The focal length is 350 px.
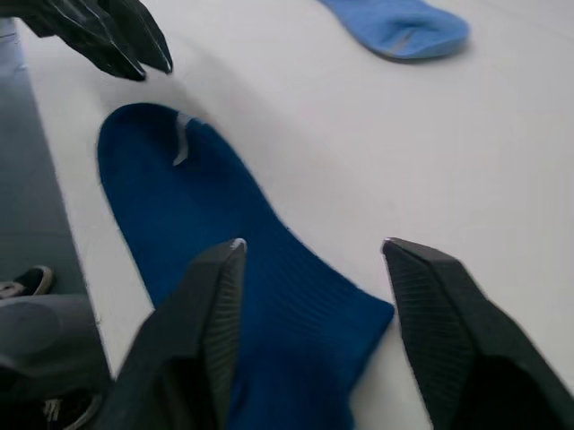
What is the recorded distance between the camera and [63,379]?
34.4 centimetres

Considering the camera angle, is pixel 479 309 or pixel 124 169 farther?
pixel 124 169

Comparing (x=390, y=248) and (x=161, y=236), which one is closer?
(x=390, y=248)

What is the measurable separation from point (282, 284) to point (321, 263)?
2.2cm

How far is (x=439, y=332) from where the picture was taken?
0.07 m

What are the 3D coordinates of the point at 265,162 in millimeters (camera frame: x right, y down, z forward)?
(-13, -32, 221)

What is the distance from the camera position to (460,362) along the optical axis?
6.1 centimetres

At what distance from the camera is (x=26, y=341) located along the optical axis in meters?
0.32

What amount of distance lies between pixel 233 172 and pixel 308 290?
0.288 ft

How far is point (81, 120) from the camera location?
0.865 ft

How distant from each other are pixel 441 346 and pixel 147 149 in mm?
209

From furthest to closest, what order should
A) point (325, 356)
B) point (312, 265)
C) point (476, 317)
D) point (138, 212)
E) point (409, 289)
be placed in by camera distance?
1. point (138, 212)
2. point (312, 265)
3. point (325, 356)
4. point (409, 289)
5. point (476, 317)

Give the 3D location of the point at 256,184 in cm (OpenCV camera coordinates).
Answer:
(-1.7, -1.7, 20.5)

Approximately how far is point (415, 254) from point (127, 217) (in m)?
0.17

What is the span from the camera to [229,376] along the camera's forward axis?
72 millimetres

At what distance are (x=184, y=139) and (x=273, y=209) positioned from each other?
0.265ft

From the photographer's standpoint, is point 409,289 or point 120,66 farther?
point 120,66

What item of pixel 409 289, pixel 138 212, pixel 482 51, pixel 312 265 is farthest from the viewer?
pixel 482 51

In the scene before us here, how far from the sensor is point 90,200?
0.708 feet

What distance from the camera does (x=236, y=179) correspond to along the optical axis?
0.683ft

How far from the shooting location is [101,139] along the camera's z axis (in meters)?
0.23

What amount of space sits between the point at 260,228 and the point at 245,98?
12.2 cm

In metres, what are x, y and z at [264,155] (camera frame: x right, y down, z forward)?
(-0.014, -0.037, 0.224)
